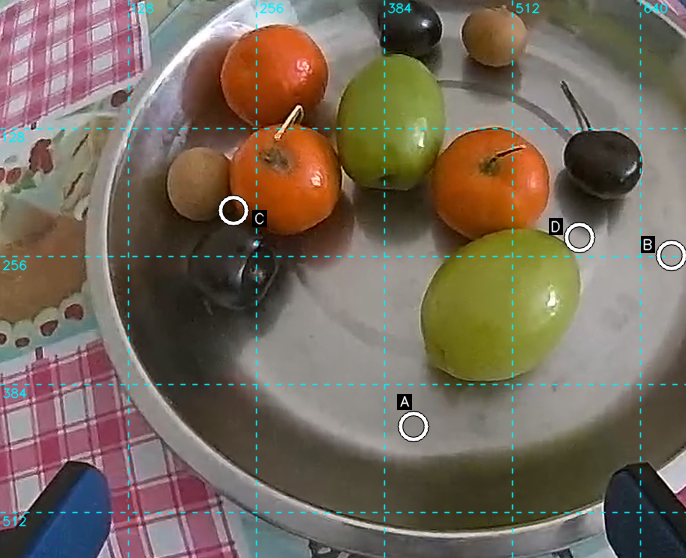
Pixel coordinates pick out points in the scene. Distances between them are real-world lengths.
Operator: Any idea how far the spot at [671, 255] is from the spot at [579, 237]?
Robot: The Euclidean distance from the spot at [671, 255] to the spot at [579, 237] measures 3.3 cm.
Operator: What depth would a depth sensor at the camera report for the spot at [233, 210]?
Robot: The scene depth at the spot at [233, 210] is 20.1 cm.
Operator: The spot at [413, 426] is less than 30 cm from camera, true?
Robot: yes
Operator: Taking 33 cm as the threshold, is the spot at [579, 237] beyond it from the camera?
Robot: no
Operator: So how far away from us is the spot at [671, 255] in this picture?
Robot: Judging by eye, the spot at [671, 255] is 17.6 cm from the camera.
